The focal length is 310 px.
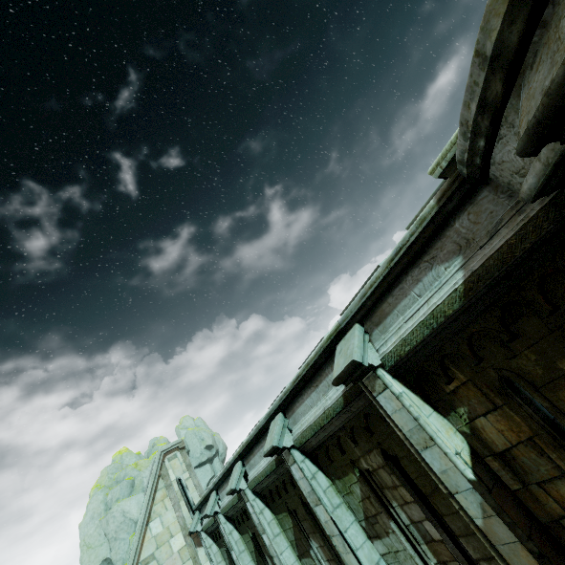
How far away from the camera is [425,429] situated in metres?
4.32

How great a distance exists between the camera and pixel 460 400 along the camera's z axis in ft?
14.3

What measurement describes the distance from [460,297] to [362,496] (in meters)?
4.77

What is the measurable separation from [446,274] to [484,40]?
8.56 feet

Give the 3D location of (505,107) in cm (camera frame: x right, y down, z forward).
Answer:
(175, -138, 241)

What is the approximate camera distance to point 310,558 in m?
8.16

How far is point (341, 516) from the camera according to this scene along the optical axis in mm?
6431

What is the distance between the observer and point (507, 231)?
11.0ft

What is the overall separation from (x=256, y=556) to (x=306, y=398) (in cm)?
834

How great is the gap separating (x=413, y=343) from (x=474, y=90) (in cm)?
310

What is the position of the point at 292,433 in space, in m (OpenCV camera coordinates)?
(0.23, 3.60, 7.30)

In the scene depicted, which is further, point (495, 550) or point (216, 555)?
point (216, 555)

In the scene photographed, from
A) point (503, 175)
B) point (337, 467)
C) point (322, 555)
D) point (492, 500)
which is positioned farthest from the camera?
point (322, 555)

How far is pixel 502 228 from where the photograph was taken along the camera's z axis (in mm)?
3411

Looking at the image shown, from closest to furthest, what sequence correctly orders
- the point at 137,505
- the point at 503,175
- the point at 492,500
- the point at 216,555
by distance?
the point at 503,175 < the point at 492,500 < the point at 216,555 < the point at 137,505

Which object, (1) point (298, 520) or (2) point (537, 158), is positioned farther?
(1) point (298, 520)

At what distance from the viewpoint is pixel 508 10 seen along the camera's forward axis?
1812mm

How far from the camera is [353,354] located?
15.3 feet

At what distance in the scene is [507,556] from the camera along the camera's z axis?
12.7ft

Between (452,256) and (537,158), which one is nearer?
(537,158)

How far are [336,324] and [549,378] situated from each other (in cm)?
284

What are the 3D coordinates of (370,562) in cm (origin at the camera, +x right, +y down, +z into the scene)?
(173, 549, 604)

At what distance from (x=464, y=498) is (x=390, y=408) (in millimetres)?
1369
